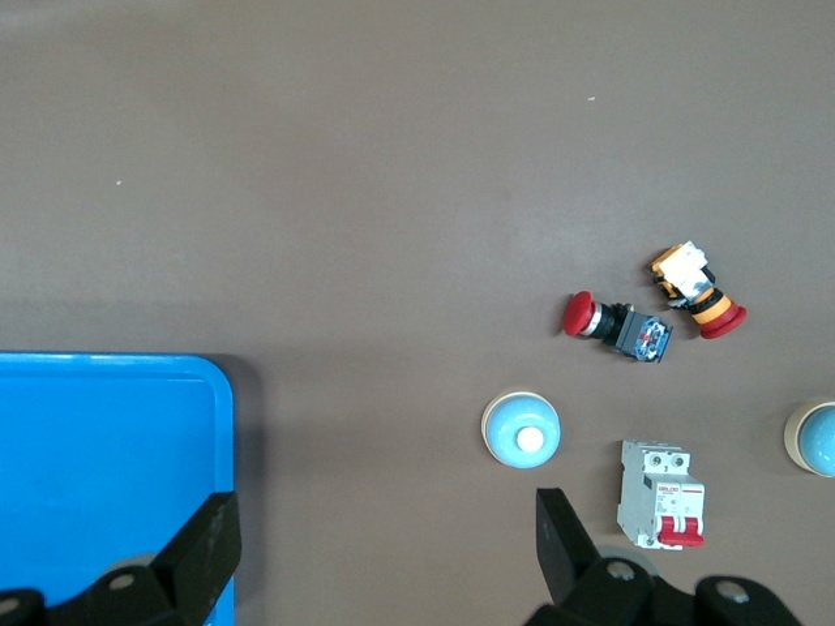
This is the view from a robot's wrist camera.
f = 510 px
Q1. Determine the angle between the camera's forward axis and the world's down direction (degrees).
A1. 2

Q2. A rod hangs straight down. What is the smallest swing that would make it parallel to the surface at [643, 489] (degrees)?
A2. 1

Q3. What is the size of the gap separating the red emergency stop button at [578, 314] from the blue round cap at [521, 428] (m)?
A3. 0.055

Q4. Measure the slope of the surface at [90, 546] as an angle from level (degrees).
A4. 1

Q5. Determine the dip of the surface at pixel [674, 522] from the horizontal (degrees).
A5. 10

